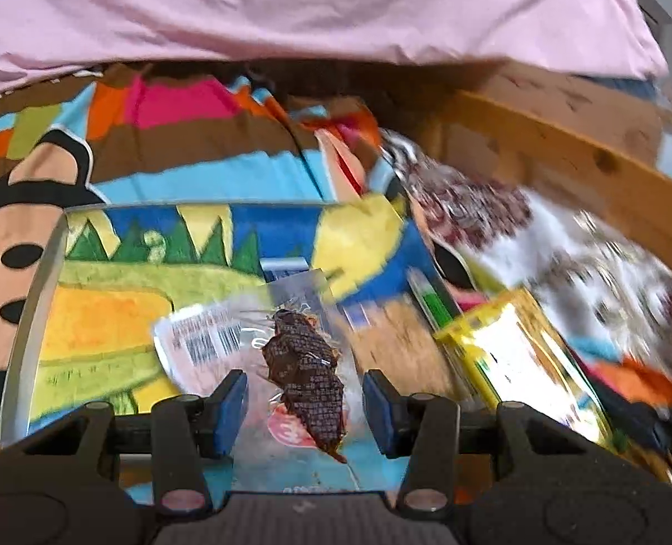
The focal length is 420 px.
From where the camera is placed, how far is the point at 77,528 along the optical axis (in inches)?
1.71

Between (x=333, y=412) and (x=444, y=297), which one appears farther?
(x=444, y=297)

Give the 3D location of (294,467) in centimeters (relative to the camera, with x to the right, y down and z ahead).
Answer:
(-2.5, 12.9, 24.9)

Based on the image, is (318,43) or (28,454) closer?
(28,454)

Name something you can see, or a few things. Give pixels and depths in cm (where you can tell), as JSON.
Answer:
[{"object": "clear packet", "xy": [308, 373]}, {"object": "grey tray", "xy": [35, 295], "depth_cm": 27.6}]

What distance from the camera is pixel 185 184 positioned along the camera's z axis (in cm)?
40.5

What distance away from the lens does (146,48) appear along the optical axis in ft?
1.462

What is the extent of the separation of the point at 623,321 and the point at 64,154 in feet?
1.901

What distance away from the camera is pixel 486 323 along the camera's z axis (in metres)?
0.195

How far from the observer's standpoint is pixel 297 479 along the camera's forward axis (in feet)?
0.796

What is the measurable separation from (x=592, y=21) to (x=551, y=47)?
11.0cm

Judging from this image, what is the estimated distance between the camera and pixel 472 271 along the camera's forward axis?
393 mm

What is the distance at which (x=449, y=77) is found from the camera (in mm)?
603

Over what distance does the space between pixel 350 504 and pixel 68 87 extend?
0.553 metres

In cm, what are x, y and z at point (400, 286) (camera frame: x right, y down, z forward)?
(6.0, 1.3, 38.2)

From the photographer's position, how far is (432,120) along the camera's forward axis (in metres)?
0.658

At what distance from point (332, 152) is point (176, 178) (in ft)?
0.641

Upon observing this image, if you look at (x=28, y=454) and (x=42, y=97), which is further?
(x=42, y=97)
